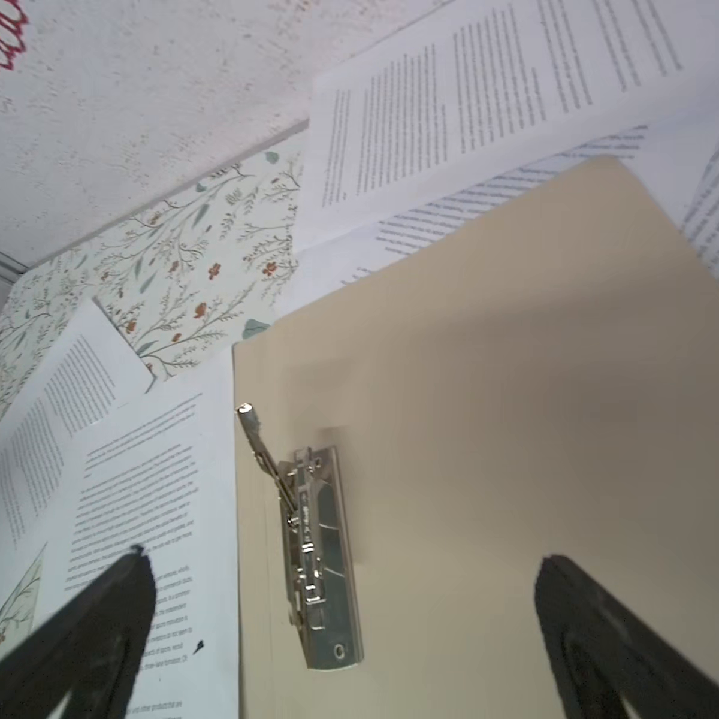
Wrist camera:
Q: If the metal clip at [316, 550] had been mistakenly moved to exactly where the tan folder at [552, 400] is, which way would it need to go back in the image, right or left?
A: Left
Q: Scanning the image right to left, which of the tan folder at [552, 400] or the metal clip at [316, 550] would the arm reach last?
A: The metal clip
